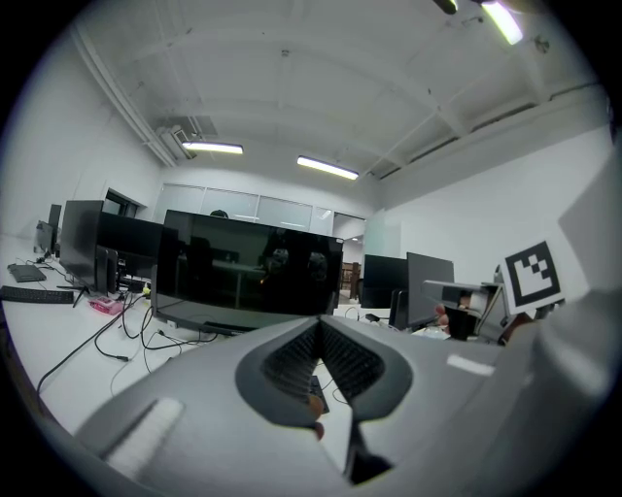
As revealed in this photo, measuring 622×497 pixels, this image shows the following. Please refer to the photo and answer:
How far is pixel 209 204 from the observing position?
2556 millimetres

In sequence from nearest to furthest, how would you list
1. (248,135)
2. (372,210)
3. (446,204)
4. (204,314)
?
(204,314) < (446,204) < (248,135) < (372,210)

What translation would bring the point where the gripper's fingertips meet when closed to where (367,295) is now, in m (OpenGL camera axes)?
(0.352, -0.272, -0.812)

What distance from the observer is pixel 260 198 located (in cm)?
285.2

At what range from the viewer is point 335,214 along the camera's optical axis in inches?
131.85

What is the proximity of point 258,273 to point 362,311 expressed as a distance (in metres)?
0.984

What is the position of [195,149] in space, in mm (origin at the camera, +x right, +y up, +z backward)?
(-2671, 2204, -2406)

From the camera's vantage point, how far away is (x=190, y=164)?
2.464 m

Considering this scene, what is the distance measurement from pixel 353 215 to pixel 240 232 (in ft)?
10.797

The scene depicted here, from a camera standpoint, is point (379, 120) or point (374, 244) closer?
point (379, 120)

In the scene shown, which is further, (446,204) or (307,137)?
(307,137)

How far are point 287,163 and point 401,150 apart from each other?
99.96 inches

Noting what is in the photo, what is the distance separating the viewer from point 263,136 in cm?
262.7

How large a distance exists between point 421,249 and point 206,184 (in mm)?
4353

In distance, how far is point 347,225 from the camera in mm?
3514

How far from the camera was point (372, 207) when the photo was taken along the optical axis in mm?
3579

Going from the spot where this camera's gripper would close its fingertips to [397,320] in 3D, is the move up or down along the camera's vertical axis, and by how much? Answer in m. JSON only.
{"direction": "down", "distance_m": 0.374}

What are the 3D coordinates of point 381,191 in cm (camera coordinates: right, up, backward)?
(181.2, 149.5, -360.1)

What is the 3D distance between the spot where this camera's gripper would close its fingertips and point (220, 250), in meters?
0.408

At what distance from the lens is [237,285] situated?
40.5cm

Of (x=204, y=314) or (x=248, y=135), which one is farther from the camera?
(x=248, y=135)

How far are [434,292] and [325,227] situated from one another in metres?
3.057

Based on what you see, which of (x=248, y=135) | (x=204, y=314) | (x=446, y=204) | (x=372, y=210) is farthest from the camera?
(x=372, y=210)

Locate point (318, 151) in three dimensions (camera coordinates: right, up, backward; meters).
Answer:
(0.098, 2.214, -3.044)

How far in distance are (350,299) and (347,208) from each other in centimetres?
208.5

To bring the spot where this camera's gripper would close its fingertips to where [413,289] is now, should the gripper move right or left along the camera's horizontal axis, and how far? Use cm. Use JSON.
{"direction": "right", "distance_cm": 47.5}

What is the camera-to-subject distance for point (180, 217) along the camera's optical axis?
0.363 m
